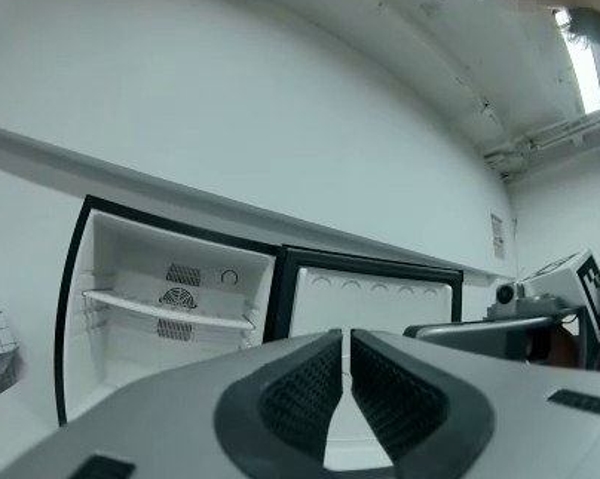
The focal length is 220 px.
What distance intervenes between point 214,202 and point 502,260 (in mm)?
3049

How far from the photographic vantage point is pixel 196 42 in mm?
945

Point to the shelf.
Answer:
(171,310)

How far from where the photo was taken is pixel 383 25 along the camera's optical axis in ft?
3.969

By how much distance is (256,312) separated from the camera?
1.599ft

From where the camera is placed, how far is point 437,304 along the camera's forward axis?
42.1cm

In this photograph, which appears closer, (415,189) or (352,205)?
(352,205)

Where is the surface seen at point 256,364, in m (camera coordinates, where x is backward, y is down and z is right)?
(-0.083, 0.048, -0.018)

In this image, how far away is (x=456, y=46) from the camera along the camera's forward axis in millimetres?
1235

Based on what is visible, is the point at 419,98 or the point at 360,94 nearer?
the point at 360,94

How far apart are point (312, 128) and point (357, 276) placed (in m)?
1.030

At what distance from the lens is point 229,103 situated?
1005 millimetres

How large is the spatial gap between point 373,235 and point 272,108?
915mm

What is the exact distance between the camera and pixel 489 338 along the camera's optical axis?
0.344ft

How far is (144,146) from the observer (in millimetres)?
842

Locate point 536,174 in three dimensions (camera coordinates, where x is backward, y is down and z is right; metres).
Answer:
(-2.042, -0.895, 3.346)

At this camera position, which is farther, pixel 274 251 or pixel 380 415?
pixel 274 251

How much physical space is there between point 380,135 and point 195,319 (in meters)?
1.528
